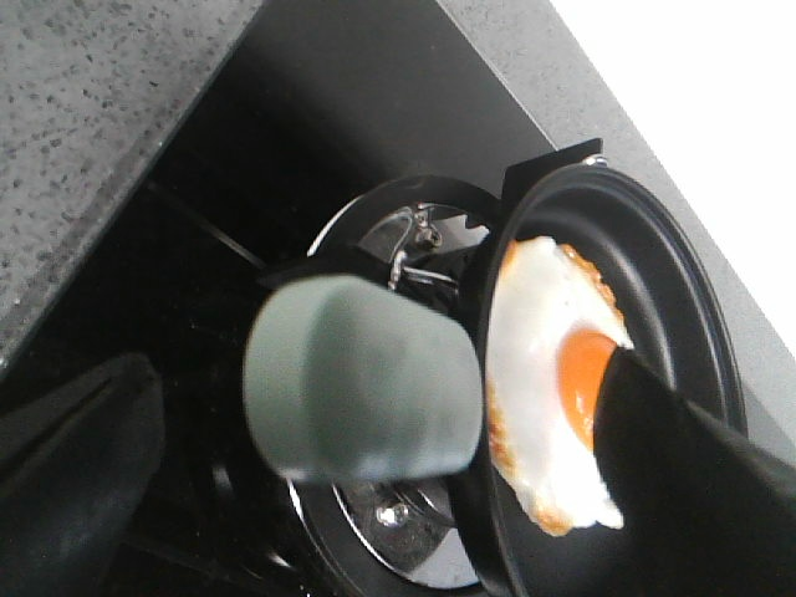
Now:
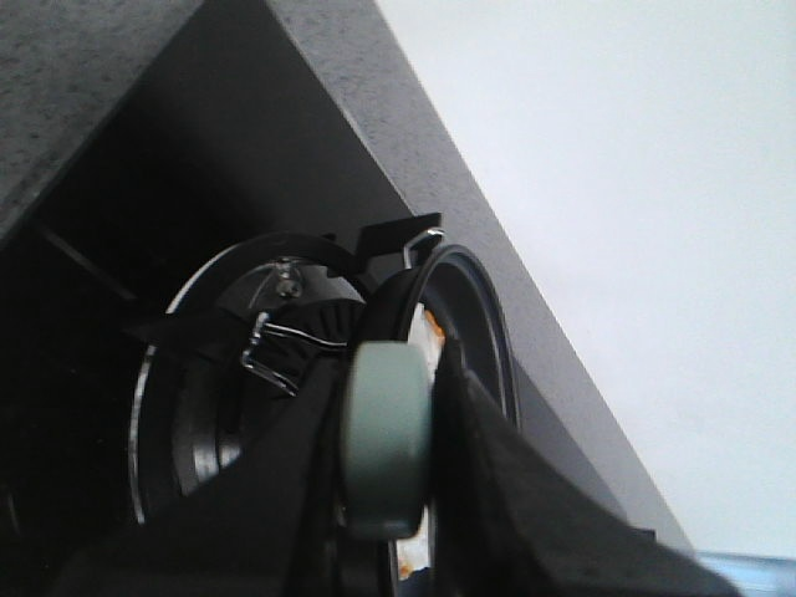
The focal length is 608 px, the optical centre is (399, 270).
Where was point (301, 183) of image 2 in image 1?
[433, 125]
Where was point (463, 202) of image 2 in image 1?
[616, 140]
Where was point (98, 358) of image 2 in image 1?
[238, 314]
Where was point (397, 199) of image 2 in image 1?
[542, 138]
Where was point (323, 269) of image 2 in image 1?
[463, 218]
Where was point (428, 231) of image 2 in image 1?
[586, 159]
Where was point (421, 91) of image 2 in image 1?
[557, 18]
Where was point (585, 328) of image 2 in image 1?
[775, 280]
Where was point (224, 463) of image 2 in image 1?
hidden
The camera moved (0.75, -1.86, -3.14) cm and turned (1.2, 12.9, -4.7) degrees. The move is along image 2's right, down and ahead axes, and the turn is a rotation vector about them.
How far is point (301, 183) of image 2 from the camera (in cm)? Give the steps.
Match in image 1: (433, 125)
Lens distortion: small
Corrected for the turn = (433, 125) rotated by (-1.2, -12.9, 4.7) degrees = (307, 135)
Parallax in y = 135 − 183 = -48 px
Pixels from centre = 135 − 270 = -135 px
Depth = (focal length × move down − pixels from centre × move ahead) / parallax = (608 × (-1.86) − (-135) × (-3.14)) / (-48) = (-1130.88 − 423.9) / (-48) = -1554.78 / (-48) = 32.4 cm
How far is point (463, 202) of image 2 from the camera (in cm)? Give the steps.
Match in image 1: (616, 140)
Lens distortion: small
Corrected for the turn = (616, 140) rotated by (-1.2, -12.9, 4.7) degrees = (479, 172)
Parallax in y = 172 − 202 = -30 px
Pixels from centre = 172 − 270 = -98 px
Depth = (focal length × move down − pixels from centre × move ahead) / parallax = (608 × (-1.86) − (-98) × (-3.14)) / (-30) = (-1130.88 − 307.72) / (-30) = -1438.6 / (-30) = 48.0 cm
